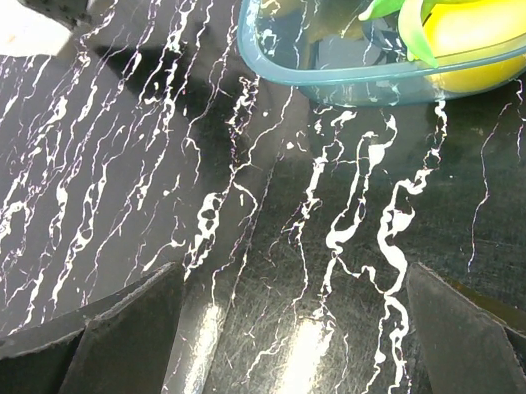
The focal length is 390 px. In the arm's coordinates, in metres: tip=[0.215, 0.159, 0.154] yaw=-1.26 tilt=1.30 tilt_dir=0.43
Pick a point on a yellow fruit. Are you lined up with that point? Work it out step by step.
Yellow fruit: at (467, 27)
Where the gripper would land if it went straight down: (378, 324)
Gap right in the image: about 0.087 m
Gap up in the image: about 0.164 m
Image right, in the arm's axes = (cos(yaw), sin(yaw)) = (cos(-1.26), sin(-1.26)) = (0.306, -0.952)
Image up, in the arm's axes = (-sin(yaw), cos(yaw)) = (0.952, 0.306)
Move = gap right * image right + gap up * image up = 0.087 * (0.306, -0.952) + 0.164 * (0.952, 0.306) = (0.183, -0.033) m
New position = tip + move = (0.215, 0.159) + (0.183, -0.033) = (0.398, 0.126) m
Length of the move = sqrt(0.183^2 + (-0.033)^2) = 0.186 m
Lined up (within 0.02 m)? 0.186 >= 0.02, so no
